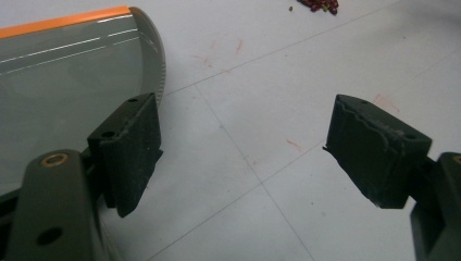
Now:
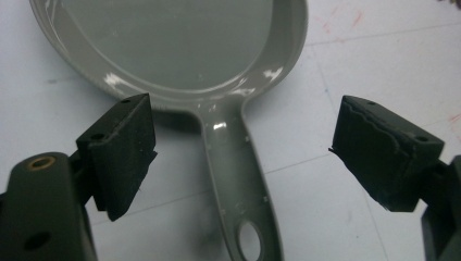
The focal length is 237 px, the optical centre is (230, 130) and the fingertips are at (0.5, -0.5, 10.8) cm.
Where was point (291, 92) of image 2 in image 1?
[181, 141]
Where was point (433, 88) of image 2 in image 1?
[334, 90]
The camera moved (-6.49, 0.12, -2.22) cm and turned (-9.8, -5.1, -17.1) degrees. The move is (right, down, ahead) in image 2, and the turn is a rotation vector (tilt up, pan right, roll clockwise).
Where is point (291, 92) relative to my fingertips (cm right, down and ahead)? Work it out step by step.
Match in image 1: (181, 141)
Lens distortion: small
Corrected for the turn = (181, 141) rotated by (9.8, 5.1, 17.1) degrees = (207, 89)
Disparity in x = 207 − 291 = -84 px
Pixels from centre = 207 − 230 = -23 px
Depth = (focal length × move right − pixels from centre × move ahead) ÷ disparity = (237 × (-6.49) − (-23) × (-2.22)) ÷ (-84) = (-1538.13 − 51.06) ÷ (-84) = -1589.19 ÷ (-84) = 18.9 cm
Right of the camera = (x − centre x) × depth ÷ focal length = (291 − 230) × 18.9 ÷ 237 = 4.9 cm
Down from the camera = (y − centre y) × depth ÷ focal length = (92 − 130) × 18.9 ÷ 237 = -3.0 cm
Offset = (right, down, depth) − fingertips = (4.9, -3.0, 18.9) − (0.5, -0.5, 10.8) = (4.4, -2.5, 8.1) cm
Would the fingertips close on that exact spot? no
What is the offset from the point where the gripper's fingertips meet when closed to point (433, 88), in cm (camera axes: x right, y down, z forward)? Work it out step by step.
Match in image 1: (334, 90)
Lens distortion: small
Corrected for the turn = (334, 90) rotated by (9.8, 5.1, 17.1) degrees = (378, 83)
Disparity in x = 378 − 433 = -55 px
Pixels from centre = 378 − 230 = 148 px
Depth = (focal length × move right − pixels from centre × move ahead) ÷ disparity = (237 × (-6.49) − 148 × (-2.22)) ÷ (-55) = (-1538.13 − (-328.56)) ÷ (-55) = -1209.57 ÷ (-55) = 22.0 cm
Right of the camera ≈ 19.0 cm
Down from the camera ≈ -4.0 cm
Offset = (right, down, depth) − fingertips = (19.0, -4.0, 22.0) − (0.5, -0.5, 10.8) = (18.5, -3.5, 11.2) cm
Would the fingertips close on that exact spot? no
